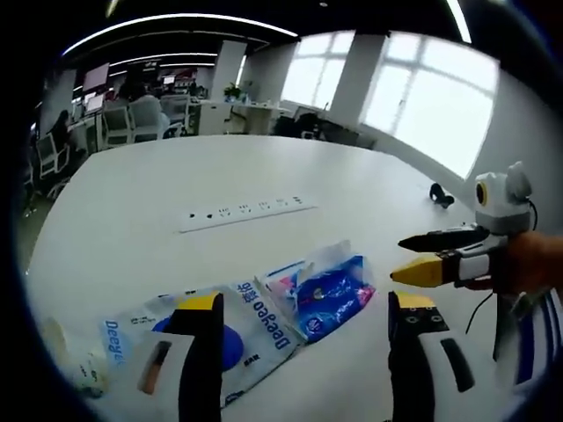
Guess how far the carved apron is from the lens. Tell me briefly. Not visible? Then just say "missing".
missing
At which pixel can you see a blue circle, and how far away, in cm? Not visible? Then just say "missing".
(230, 327), 16.0cm
